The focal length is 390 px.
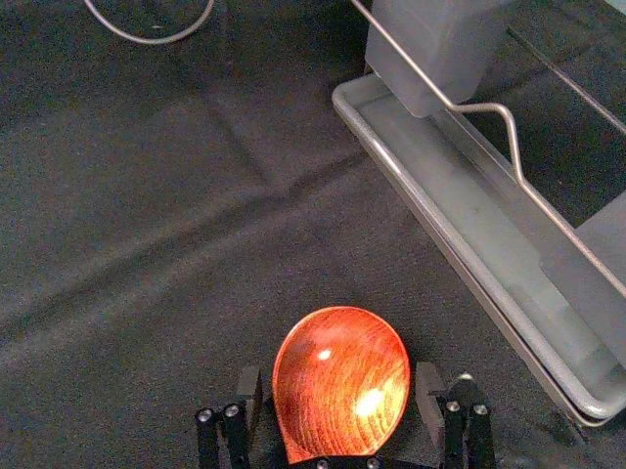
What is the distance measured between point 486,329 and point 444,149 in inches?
4.73

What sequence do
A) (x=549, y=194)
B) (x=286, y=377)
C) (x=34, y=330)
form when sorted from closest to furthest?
(x=286, y=377)
(x=34, y=330)
(x=549, y=194)

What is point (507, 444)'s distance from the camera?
0.622 ft

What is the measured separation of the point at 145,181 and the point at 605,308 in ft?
0.88

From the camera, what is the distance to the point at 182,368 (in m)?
0.20

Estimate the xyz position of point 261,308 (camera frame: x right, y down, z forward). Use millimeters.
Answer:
(-29, 41, 219)

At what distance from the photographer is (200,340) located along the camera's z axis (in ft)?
0.69

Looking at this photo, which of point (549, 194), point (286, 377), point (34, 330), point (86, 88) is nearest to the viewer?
point (286, 377)

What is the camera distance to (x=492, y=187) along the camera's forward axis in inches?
9.77

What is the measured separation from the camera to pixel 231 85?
0.31m

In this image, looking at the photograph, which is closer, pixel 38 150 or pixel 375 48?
pixel 375 48

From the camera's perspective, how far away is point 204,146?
27.8 cm

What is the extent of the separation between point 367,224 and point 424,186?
1.75 inches

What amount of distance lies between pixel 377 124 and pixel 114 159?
0.19 meters

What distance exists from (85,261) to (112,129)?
0.11m

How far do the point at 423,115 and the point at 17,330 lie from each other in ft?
0.86

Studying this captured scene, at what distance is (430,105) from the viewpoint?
0.725 ft

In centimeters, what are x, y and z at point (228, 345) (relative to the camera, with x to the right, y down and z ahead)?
(-4.6, 6.0, 20.9)

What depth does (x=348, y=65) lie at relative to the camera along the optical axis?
0.32 m

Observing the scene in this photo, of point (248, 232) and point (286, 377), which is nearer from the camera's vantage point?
point (286, 377)

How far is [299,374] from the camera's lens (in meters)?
0.19

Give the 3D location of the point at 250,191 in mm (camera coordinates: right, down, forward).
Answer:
(-41, -30, 260)
